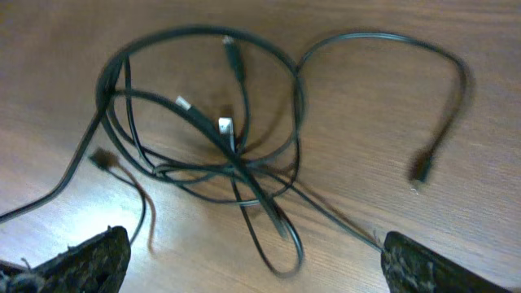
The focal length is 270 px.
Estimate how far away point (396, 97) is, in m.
0.197
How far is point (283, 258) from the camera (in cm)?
22.2
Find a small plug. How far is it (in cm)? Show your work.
Pixel: (422, 163)
Edges: (412, 190), (427, 151)
Span in the image = √((427 − 412)² + (190 − 151)²) = 42 px
Physical span ≈ 3.0 cm
Depth = focal length × physical span / span in the image = 270 × 3.0 / 42 = 19.3 cm
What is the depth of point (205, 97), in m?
0.247
